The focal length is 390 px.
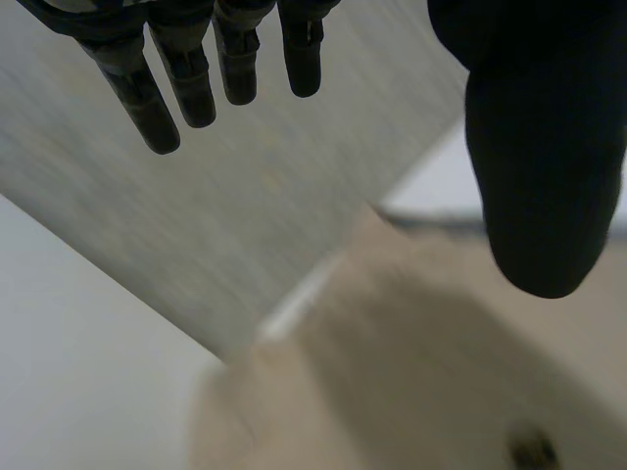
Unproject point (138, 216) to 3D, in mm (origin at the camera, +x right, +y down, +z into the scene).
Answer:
(-245, -30, 535)

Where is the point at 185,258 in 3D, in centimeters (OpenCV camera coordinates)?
(-18.8, 3.0, 56.2)

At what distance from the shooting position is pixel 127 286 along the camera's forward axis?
1.816 feet

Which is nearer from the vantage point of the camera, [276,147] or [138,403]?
[138,403]

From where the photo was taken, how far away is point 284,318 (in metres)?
0.572

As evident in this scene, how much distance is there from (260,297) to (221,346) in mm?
99

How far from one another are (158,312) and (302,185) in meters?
0.283

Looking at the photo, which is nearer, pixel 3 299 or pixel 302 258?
pixel 3 299

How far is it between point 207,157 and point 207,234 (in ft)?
0.363

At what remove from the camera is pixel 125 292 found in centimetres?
53.8

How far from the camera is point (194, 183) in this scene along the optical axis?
0.540 metres

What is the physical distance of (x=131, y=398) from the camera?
1.318 feet

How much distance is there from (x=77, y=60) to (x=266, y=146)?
256 millimetres

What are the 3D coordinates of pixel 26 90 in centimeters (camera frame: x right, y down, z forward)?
(-35.7, -18.4, 47.3)

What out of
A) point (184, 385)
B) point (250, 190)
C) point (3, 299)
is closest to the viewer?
point (3, 299)

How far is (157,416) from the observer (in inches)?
16.10

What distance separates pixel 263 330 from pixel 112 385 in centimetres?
24.4

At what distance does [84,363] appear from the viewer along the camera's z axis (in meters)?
0.401

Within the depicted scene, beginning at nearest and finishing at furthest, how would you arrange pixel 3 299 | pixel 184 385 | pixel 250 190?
pixel 3 299
pixel 184 385
pixel 250 190

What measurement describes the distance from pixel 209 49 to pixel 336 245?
32.9cm

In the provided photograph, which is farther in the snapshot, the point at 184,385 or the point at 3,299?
the point at 184,385

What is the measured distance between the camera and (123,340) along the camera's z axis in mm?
463

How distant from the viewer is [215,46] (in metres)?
0.503
